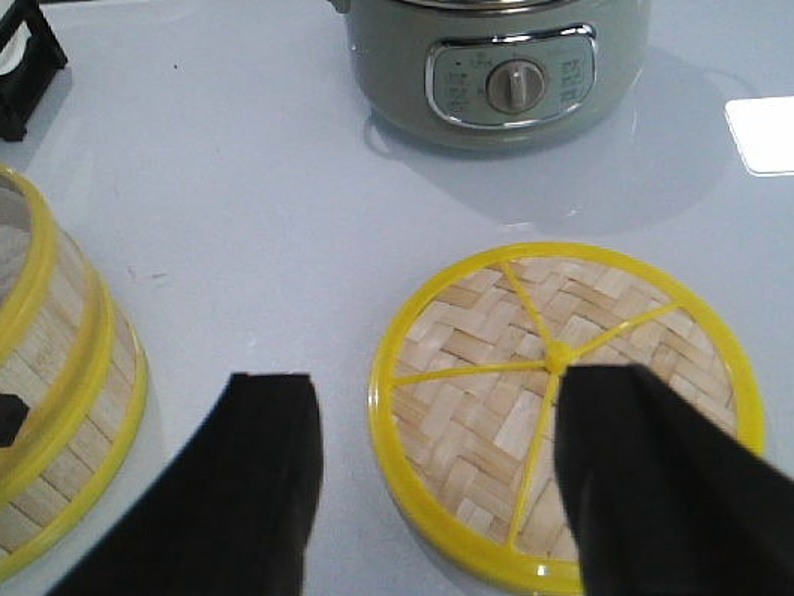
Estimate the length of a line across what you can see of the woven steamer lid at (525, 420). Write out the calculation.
Actual size: about 22.0 cm
Opposite edges: (406, 516), (688, 290)
Size in pixels = sqrt((688 - 406)^2 + (516 - 290)^2) = 361 px
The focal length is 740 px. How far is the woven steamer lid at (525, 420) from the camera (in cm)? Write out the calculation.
Depth = focal length * actual size / size in pixels = 740 * 22.0 / 361 = 45.1 cm
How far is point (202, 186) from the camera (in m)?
0.60
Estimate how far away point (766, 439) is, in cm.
41.8
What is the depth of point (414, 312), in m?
0.47
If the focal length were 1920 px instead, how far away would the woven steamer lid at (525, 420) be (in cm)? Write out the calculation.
Depth = focal length * actual size / size in pixels = 1920 * 22.0 / 361 = 117.0 cm
